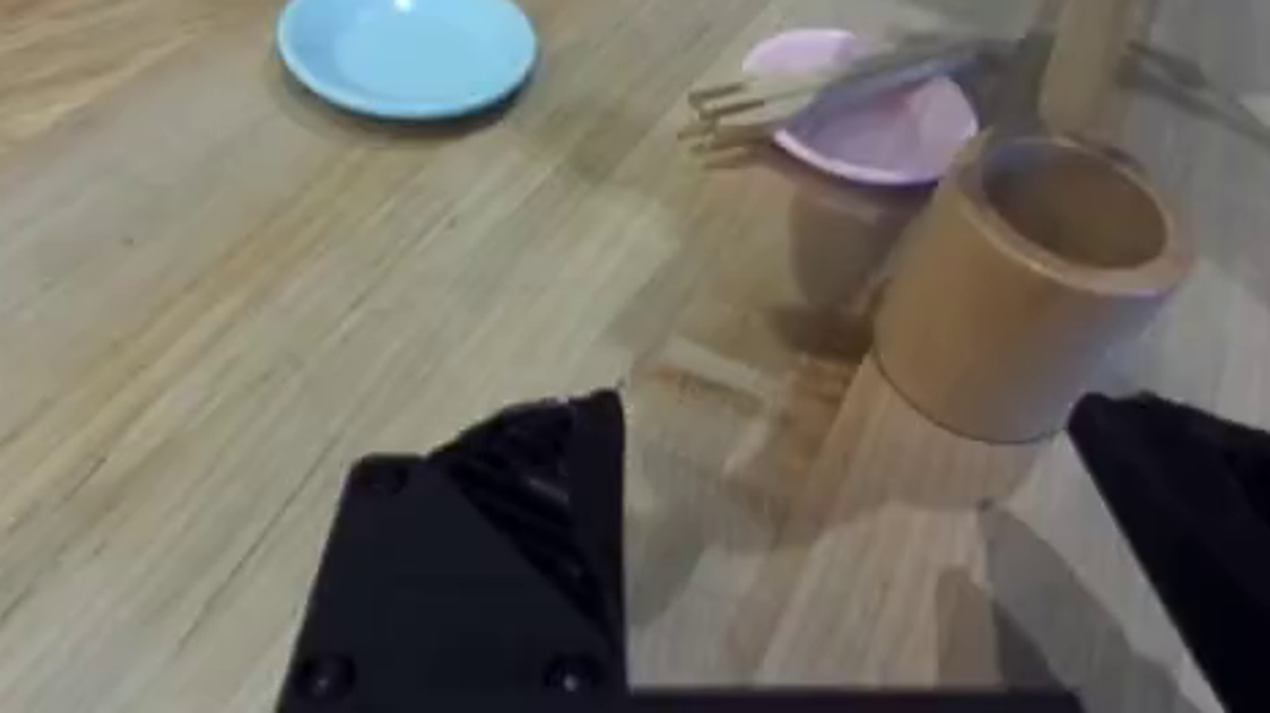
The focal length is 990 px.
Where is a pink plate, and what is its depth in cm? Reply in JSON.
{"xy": [885, 131], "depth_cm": 32.6}
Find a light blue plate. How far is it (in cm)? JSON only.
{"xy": [406, 42], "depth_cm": 32.1}
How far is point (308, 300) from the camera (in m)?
0.252
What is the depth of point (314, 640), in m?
0.120
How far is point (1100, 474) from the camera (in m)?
0.189
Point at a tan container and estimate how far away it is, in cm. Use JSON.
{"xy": [1042, 265], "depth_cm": 21.5}
